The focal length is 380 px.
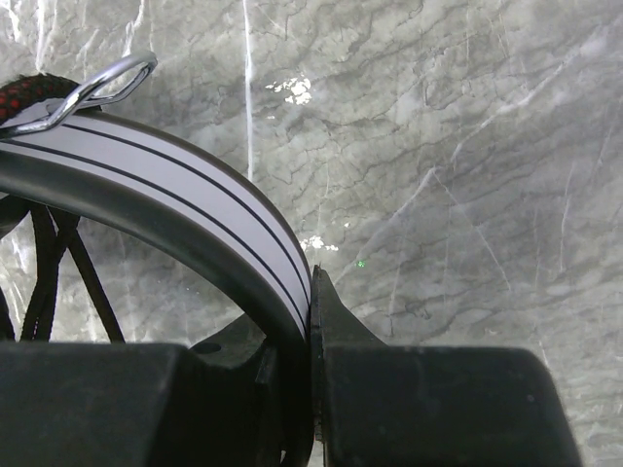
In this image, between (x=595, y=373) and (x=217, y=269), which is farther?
(x=595, y=373)

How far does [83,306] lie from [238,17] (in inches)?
7.45

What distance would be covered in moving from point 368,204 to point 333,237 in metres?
0.024

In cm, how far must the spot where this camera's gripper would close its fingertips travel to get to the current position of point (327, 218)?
4.4

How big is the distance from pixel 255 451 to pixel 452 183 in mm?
139

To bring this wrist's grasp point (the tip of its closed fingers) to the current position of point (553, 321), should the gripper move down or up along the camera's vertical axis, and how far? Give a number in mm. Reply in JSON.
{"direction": "down", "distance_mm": 25}

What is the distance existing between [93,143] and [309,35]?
112 millimetres

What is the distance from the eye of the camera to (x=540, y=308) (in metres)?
0.181

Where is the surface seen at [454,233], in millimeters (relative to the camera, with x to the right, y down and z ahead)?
(62, 1, 176)

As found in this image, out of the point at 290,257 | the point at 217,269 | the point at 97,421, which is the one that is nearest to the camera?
the point at 97,421

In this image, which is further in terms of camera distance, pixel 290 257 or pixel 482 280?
pixel 482 280

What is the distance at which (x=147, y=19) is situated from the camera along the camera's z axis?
16.8 centimetres

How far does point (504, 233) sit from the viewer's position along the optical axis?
172 millimetres

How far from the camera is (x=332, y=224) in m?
0.185

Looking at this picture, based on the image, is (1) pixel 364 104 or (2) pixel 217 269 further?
(1) pixel 364 104

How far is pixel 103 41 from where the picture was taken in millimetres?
175

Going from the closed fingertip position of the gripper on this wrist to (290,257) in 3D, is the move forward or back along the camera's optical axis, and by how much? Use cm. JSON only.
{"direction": "back", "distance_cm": 4.9}

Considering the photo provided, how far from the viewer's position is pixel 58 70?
183 mm

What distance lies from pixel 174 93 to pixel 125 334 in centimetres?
14.8

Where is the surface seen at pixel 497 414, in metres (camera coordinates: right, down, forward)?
(0.014, 0.014, 0.030)

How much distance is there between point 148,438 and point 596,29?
185mm

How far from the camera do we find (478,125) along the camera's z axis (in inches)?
6.26

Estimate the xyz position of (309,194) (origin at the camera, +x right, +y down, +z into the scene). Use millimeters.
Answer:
(-5, -18, 182)

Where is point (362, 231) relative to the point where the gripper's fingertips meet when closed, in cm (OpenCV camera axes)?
(2.6, -1.9, 3.4)

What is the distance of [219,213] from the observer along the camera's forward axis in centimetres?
8.3

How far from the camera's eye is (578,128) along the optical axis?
0.153 meters

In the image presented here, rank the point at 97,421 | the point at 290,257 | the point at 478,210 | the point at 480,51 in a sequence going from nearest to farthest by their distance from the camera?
the point at 97,421
the point at 290,257
the point at 480,51
the point at 478,210
